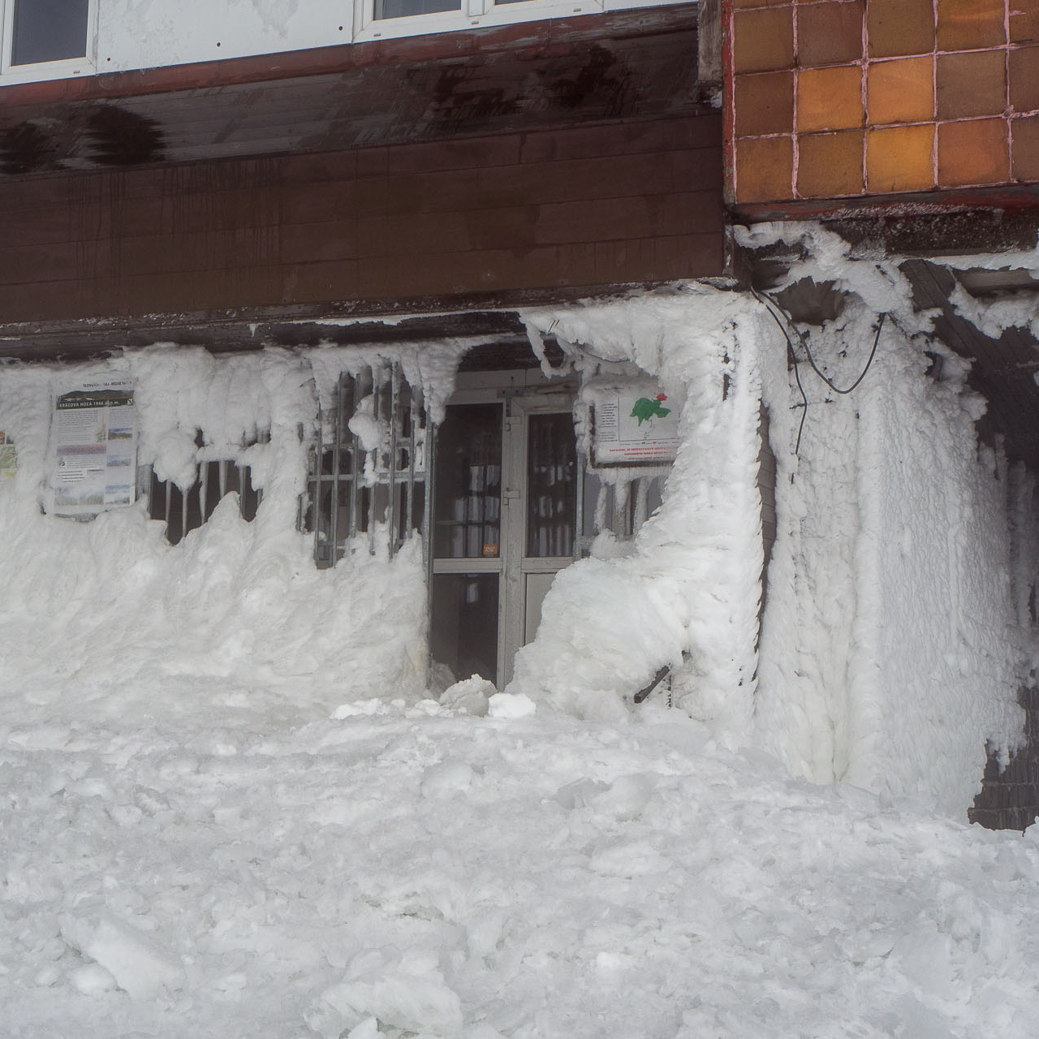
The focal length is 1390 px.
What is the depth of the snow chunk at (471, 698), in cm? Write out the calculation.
Edge pixels: (443, 692), (496, 692)
Actual span ≈ 24.4 cm
Span in pixels = 496 − 443 = 53 px
Depth = focal length × actual span / span in pixels = 1390 × 24.4 / 53 = 639.9 cm
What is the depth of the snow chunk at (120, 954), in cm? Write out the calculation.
Edge pixels: (64, 913), (163, 987)
Actual span ≈ 32.9 cm
Span in pixels = √((163 − 64)² + (987 − 913)²) = 124 px
Depth = focal length × actual span / span in pixels = 1390 × 32.9 / 124 = 368.8 cm
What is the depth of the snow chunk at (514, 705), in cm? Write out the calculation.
Edge pixels: (487, 706), (536, 708)
Actual span ≈ 19.4 cm
Span in pixels = √((536 − 487)² + (708 − 706)²) = 49 px
Depth = focal length × actual span / span in pixels = 1390 × 19.4 / 49 = 550.3 cm
